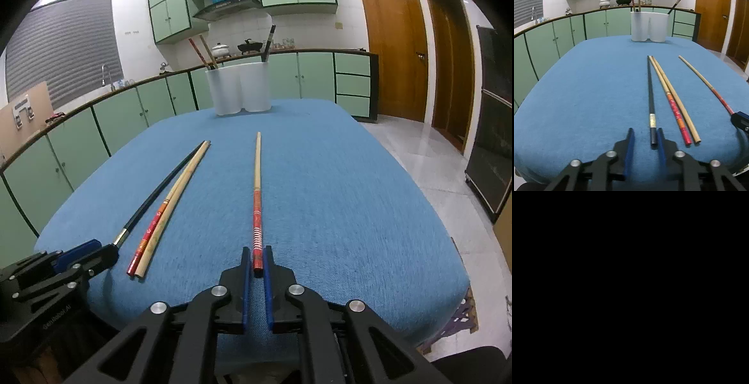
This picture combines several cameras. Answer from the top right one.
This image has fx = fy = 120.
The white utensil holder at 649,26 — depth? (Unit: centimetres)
40.8

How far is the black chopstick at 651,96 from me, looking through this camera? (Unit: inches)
6.7

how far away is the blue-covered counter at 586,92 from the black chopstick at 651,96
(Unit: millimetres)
106

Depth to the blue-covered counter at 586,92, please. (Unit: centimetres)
19.1

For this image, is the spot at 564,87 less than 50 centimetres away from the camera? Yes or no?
yes

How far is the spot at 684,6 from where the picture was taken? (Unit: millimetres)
1813

